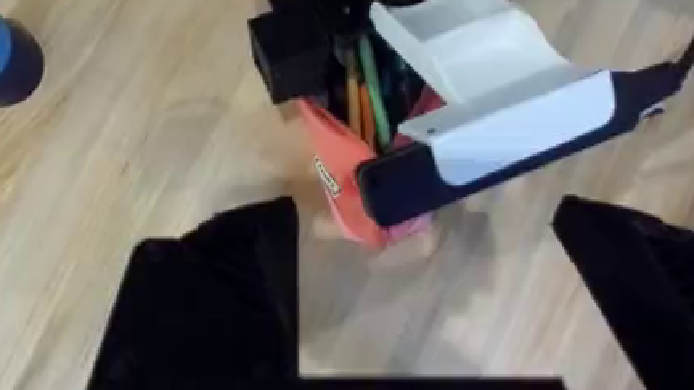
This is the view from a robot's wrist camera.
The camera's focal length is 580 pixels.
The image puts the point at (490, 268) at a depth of 51.6 cm.
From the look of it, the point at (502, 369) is 50.9 cm from the camera.
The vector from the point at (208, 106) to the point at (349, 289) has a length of 20.6 cm.
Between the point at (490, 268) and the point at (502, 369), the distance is 8.4 cm.
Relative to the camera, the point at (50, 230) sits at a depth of 50.6 cm.
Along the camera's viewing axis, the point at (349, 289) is 51.0 cm out.
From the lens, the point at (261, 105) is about 52.0 cm away.
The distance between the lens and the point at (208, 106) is 51.8 cm.
